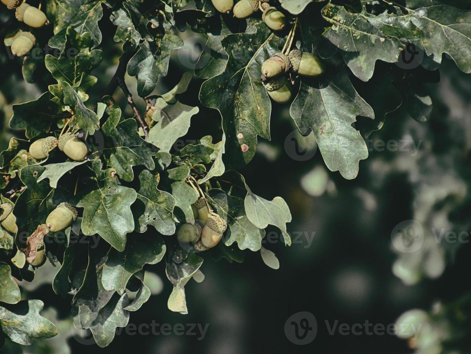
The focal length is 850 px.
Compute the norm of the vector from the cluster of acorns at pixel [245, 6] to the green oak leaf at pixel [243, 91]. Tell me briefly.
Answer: ~5.5 centimetres
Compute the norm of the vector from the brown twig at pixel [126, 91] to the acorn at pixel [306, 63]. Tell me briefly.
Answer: ~14.7 centimetres
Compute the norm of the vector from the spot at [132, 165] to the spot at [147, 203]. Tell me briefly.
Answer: ~2.8 centimetres
